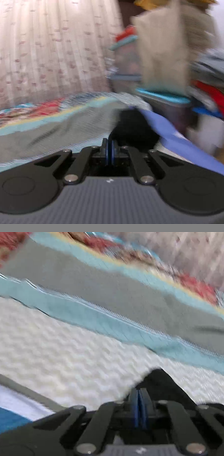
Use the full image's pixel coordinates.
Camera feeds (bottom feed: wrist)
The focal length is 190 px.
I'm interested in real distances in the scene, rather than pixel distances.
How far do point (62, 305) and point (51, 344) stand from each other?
15.8 cm

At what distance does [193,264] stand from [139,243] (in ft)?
1.334

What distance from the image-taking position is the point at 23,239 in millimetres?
604

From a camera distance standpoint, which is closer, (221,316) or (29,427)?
(29,427)

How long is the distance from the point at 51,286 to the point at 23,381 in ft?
1.154

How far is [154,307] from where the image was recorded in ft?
2.038

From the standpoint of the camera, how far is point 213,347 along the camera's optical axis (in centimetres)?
58.5

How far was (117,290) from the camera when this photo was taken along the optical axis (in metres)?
0.618

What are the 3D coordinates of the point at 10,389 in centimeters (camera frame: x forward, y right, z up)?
(27.6, -17.5, -7.4)

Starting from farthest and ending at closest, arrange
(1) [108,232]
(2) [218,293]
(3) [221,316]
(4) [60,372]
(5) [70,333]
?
(1) [108,232]
(2) [218,293]
(3) [221,316]
(5) [70,333]
(4) [60,372]

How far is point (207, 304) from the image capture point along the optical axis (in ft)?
2.391

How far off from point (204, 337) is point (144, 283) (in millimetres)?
306

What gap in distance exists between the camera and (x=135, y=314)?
57.7 centimetres

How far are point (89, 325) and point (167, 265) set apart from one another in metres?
0.682

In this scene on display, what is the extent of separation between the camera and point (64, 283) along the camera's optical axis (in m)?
0.569

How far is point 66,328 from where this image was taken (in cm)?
48.1

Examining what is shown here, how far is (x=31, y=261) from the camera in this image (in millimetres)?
585

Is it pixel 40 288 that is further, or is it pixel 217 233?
pixel 217 233

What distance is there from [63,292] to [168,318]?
13.96 inches

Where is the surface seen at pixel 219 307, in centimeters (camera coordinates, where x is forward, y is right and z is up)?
(76.3, 50.0, 18.0)

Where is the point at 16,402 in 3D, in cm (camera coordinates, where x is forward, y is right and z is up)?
(26.9, -16.1, -9.4)

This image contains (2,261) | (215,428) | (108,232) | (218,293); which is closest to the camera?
(215,428)

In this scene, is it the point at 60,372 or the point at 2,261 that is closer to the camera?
the point at 60,372
